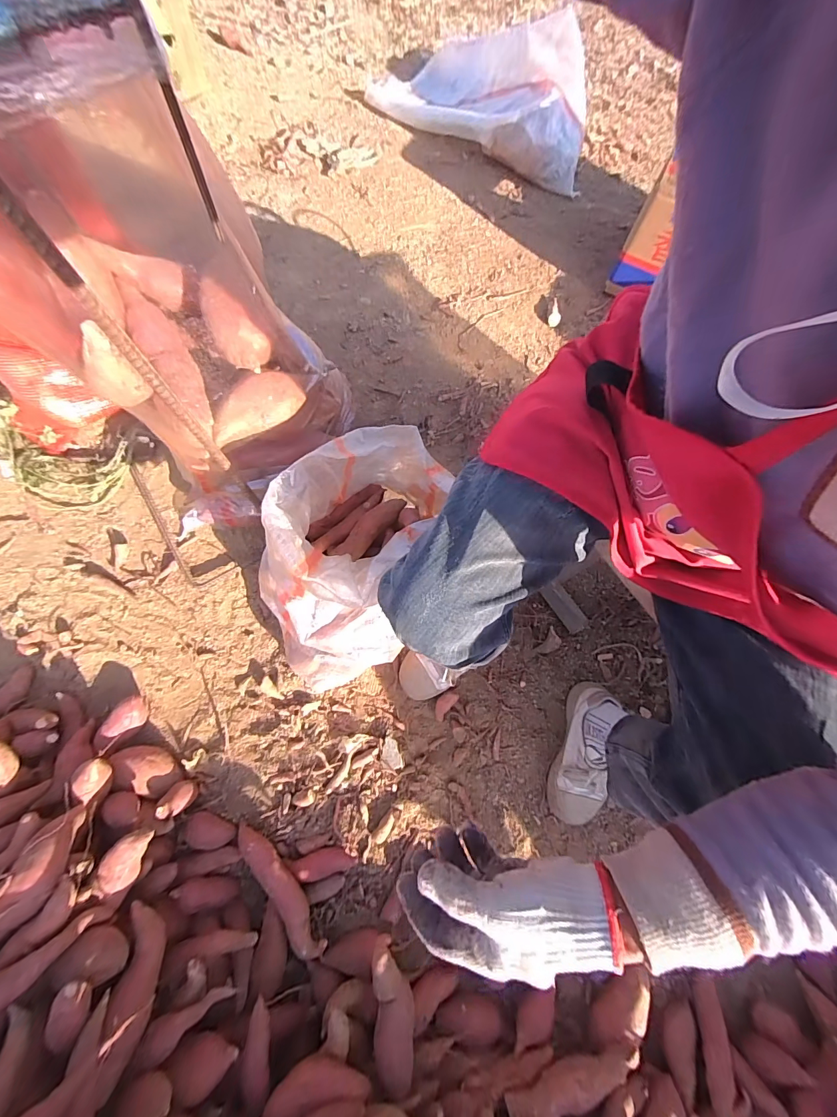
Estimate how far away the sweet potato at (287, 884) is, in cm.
63.3
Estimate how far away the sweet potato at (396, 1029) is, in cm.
56.2
